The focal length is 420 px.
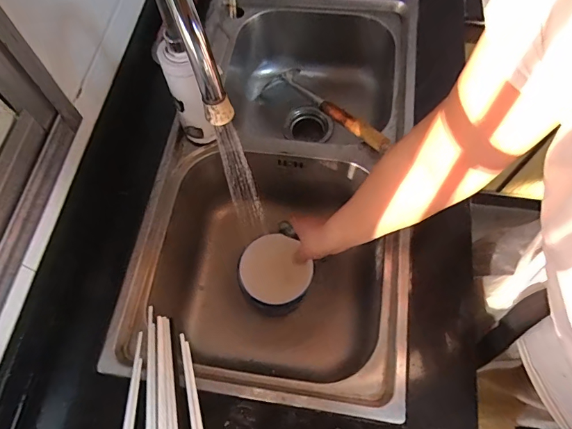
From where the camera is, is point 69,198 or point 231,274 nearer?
point 69,198

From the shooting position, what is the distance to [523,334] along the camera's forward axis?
0.47 metres

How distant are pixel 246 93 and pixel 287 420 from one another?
0.65m

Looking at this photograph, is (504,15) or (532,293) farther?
(532,293)

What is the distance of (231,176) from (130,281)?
0.753 ft

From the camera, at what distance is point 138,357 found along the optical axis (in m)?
0.54

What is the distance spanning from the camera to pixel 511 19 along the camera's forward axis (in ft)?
0.95

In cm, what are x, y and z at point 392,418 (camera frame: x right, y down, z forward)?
(12.8, 24.7, 50.4)

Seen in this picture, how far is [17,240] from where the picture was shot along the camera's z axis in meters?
0.50

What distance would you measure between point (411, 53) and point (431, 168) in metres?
0.41

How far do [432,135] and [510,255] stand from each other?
0.862ft

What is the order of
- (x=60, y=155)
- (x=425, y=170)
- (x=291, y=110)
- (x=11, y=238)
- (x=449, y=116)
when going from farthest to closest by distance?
(x=291, y=110)
(x=60, y=155)
(x=11, y=238)
(x=425, y=170)
(x=449, y=116)

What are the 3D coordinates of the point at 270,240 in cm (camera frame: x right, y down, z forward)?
(-2.8, 4.4, 71.9)

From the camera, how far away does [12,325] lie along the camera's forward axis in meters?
0.50

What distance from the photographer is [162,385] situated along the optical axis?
528 mm

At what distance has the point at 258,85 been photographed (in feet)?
2.99

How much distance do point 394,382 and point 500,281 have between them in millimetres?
191

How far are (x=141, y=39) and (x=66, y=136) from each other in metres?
0.24

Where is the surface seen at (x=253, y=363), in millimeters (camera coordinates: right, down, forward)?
(-56, 253, 702)

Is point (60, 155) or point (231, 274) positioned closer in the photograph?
point (60, 155)

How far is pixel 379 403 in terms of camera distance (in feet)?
1.69

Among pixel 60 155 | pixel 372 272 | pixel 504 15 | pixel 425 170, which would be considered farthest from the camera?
pixel 372 272

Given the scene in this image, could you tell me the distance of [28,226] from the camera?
51.8cm
